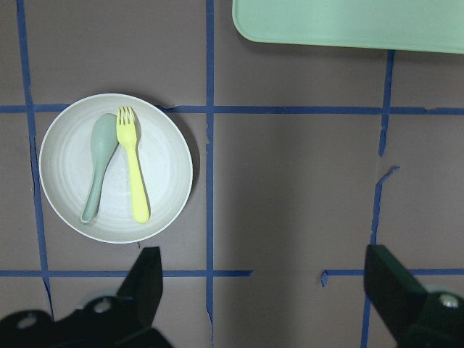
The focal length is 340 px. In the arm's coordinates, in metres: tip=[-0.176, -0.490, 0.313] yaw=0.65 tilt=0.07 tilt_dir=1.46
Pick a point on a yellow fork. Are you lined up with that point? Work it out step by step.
Yellow fork: at (134, 175)
Where the gripper would land: (240, 165)
Error right in the image ≈ -0.143 m
Error up in the image ≈ -0.009 m
Image right, in the arm's axes = (cos(yaw), sin(yaw)) = (cos(0.65), sin(0.65)) = (0.796, 0.605)
Image up, in the arm's axes = (-sin(yaw), cos(yaw)) = (-0.605, 0.796)
Move = error right * image right + error up * image up = -0.143 * (0.796, 0.605) + (-0.009) * (-0.605, 0.796) = (-0.108, -0.094) m
Goal = tip + move = (-0.176, -0.490) + (-0.108, -0.094) = (-0.284, -0.584) m
Distance to move = sqrt((-0.108)^2 + (-0.094)^2) = 0.143 m
Lined up (within 0.02 m)? 0.143 >= 0.02, so no
